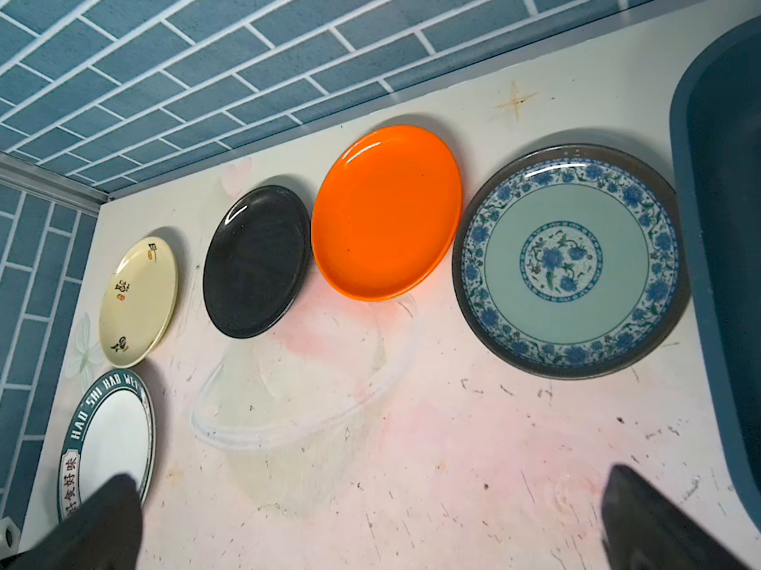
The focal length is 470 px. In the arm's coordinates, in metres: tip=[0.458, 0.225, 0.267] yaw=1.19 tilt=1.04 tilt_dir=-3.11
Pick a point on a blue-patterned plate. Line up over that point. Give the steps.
Blue-patterned plate: at (572, 294)
Where the gripper would land: (593, 472)
Error right in the picture ≈ 0.010 m, after correcting for the viewing angle (in raw pixels, the point is left of the landing spot)
Error up in the picture ≈ 0.100 m
Picture right, in the arm's axes = (cos(yaw), sin(yaw)) = (cos(1.19), sin(1.19)) = (0.372, 0.928)
Picture up, in the arm's axes = (-sin(yaw), cos(yaw)) = (-0.928, 0.372)
Move = error right × picture right + error up × picture up = 0.010 × (0.372, 0.928) + 0.100 × (-0.928, 0.372) = (-0.089, 0.046) m
New position = tip + move = (0.458, 0.225) + (-0.089, 0.046) = (0.369, 0.271) m
Length of the move = √((-0.089)² + 0.046²) = 0.100 m
Already lined up (within 0.02 m)? 0.100 ≥ 0.02, so no
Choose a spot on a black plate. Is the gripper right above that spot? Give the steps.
Black plate: at (256, 262)
Where the gripper would land: (593, 472)
Error right in the picture ≈ -0.283 m
Error up in the picture ≈ 0.183 m
Picture right, in the arm's axes = (cos(yaw), sin(yaw)) = (cos(1.19), sin(1.19)) = (0.372, 0.928)
Picture up, in the arm's axes = (-sin(yaw), cos(yaw)) = (-0.928, 0.372)
Move = error right × picture right + error up × picture up = -0.283 × (0.372, 0.928) + 0.183 × (-0.928, 0.372) = (-0.275, -0.195) m
New position = tip + move = (0.458, 0.225) + (-0.275, -0.195) = (0.183, 0.030) m
Length of the move = √((-0.275)² + (-0.195)²) = 0.337 m
Lined up (within 0.02 m)? 0.337 ≥ 0.02, so no
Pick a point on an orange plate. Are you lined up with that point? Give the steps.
Orange plate: at (391, 193)
Where the gripper would land: (593, 472)
Error right in the picture ≈ -0.122 m
Error up in the picture ≈ 0.210 m
Picture right, in the arm's axes = (cos(yaw), sin(yaw)) = (cos(1.19), sin(1.19)) = (0.372, 0.928)
Picture up, in the arm's axes = (-sin(yaw), cos(yaw)) = (-0.928, 0.372)
Move = error right × picture right + error up × picture up = -0.122 × (0.372, 0.928) + 0.210 × (-0.928, 0.372) = (-0.240, -0.035) m
New position = tip + move = (0.458, 0.225) + (-0.240, -0.035) = (0.218, 0.190) m
Length of the move = √((-0.240)² + (-0.035)²) = 0.243 m
Lined up (within 0.02 m)? 0.243 ≥ 0.02, so no
